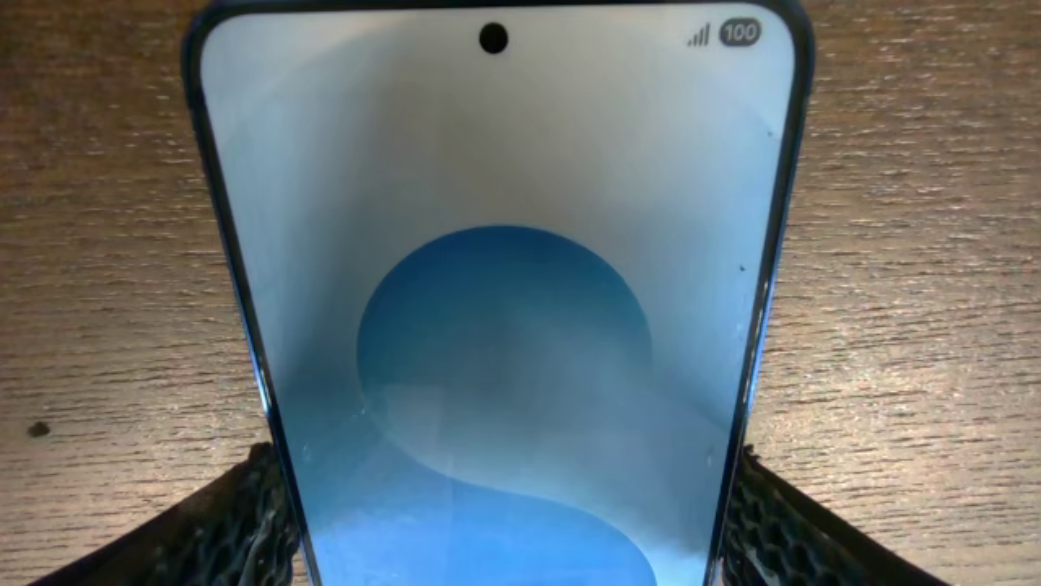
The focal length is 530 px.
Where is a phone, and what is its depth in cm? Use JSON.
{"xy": [500, 165], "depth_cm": 6.8}
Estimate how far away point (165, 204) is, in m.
0.079
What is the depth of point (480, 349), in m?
0.078
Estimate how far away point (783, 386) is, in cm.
9.3
